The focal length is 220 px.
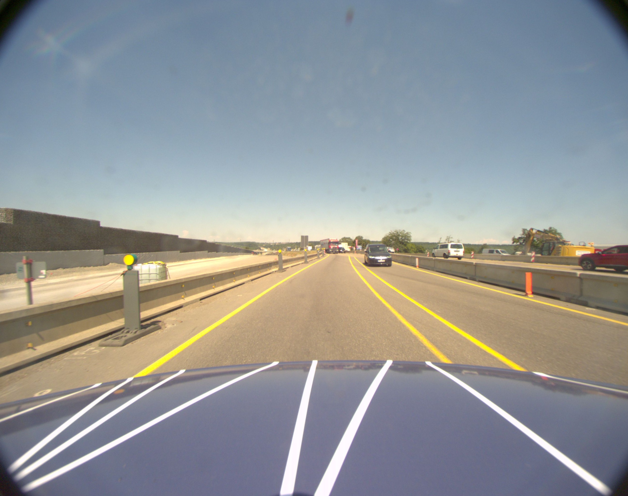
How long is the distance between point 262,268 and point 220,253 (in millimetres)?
71672

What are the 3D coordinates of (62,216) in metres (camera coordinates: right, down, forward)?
(-21.71, -2.94, 18.97)

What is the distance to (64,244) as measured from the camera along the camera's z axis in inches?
748

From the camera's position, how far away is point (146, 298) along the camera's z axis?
4918mm

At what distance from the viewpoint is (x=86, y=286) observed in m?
12.0

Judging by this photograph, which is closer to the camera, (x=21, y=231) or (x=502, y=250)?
(x=21, y=231)

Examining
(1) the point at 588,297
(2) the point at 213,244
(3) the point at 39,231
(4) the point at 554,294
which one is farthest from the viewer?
(2) the point at 213,244

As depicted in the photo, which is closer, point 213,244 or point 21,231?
point 21,231

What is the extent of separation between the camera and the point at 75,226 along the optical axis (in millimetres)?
20117

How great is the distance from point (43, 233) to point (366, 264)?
2584 centimetres

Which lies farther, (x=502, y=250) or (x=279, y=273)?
(x=502, y=250)

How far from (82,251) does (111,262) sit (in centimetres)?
393

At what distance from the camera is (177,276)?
15.9 meters

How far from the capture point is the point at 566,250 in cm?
2392

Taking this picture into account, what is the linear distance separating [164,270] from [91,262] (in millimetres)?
19673

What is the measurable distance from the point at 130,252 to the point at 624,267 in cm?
4290

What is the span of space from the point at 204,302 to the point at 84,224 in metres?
23.6

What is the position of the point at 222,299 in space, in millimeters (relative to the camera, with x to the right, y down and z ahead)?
(-3121, 1658, 7418)

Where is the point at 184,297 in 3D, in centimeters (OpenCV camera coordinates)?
(-364, 130, 615)

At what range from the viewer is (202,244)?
188 ft

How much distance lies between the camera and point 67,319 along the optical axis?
11.5 ft

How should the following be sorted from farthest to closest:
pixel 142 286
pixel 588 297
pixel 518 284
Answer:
pixel 142 286 > pixel 518 284 > pixel 588 297

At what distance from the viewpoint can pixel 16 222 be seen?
15.4 meters
